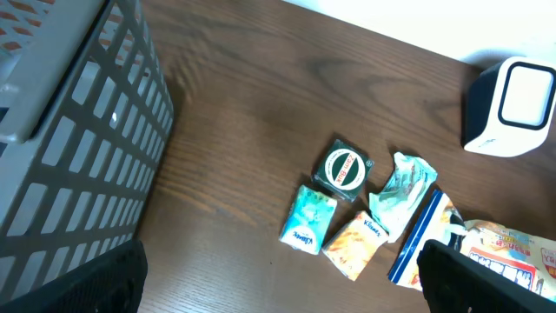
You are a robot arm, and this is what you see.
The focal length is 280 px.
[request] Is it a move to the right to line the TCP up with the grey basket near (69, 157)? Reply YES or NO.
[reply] NO
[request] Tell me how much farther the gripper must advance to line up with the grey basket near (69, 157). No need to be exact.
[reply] That'd be 3 inches.
